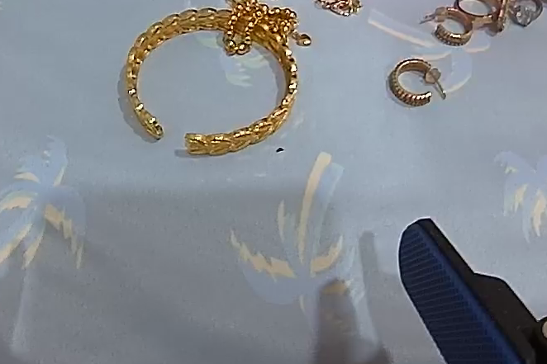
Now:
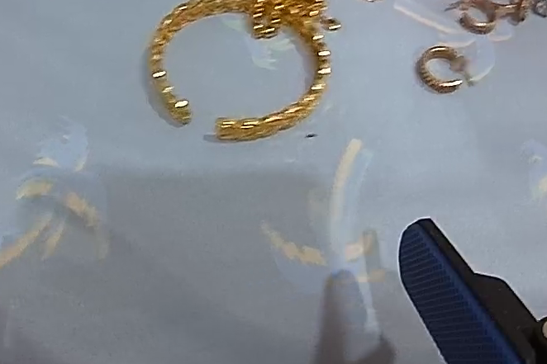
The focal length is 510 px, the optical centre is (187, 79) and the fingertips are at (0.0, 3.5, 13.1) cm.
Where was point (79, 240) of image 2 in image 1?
[56, 251]
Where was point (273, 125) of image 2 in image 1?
[242, 140]
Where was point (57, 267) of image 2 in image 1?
[36, 277]
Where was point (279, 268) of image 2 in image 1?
[247, 279]
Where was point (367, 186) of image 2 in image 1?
[337, 199]
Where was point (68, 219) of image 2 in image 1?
[46, 230]
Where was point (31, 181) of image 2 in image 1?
[13, 194]
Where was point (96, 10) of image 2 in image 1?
[77, 30]
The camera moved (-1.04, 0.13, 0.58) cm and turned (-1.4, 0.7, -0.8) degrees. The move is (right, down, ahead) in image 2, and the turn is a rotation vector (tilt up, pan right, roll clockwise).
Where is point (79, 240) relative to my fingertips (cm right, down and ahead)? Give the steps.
In image 1: (56, 251)
Lens distortion: too large to triangulate
Depth ≈ 14.1 cm
Right of the camera ≈ -3.1 cm
Down from the camera ≈ 4.7 cm
Offset = (right, down, depth) − fingertips = (-3.1, 4.7, 14.1) − (0.0, 3.5, 13.1) = (-3.1, 1.2, 1.0) cm
Between the fingers? maybe
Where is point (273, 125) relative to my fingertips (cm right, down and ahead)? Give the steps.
In image 1: (242, 140)
Lens distortion: small
With the camera's turn undone = (242, 140) rotated by (1.4, -0.7, 0.8) degrees = (235, 128)
Shift in x = 235 − 273 = -38 px
Pixels from centre = 235 − 187 = 48 px
Depth = (focal length × move right − pixels from centre × move ahead) / shift = (510 × (-1.04) − 48 × 0.58) / (-38) = (-530.4 − 27.84) / (-38) = -558.24 / (-38) = 14.7 cm
Right of the camera = (x − centre x) × depth / focal length = (273 − 187) × 14.7 / 510 = 2.5 cm
Down from the camera = (y − centre y) × depth / focal length = (125 − 79) × 14.7 / 510 = 1.3 cm
Offset = (right, down, depth) − fingertips = (2.5, 1.3, 14.7) − (0.0, 3.5, 13.1) = (2.5, -2.2, 1.6) cm
Between the fingers? no
